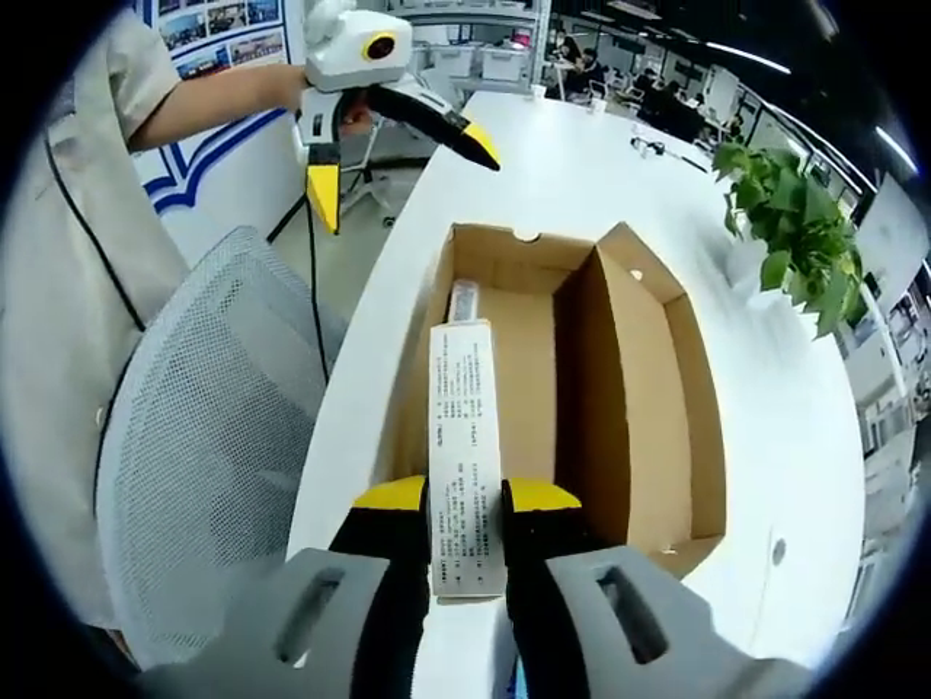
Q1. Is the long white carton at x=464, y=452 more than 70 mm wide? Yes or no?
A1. no

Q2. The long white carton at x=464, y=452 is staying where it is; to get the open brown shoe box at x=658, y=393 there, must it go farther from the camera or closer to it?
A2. closer

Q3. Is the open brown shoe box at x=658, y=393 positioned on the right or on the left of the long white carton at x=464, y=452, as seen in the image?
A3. right

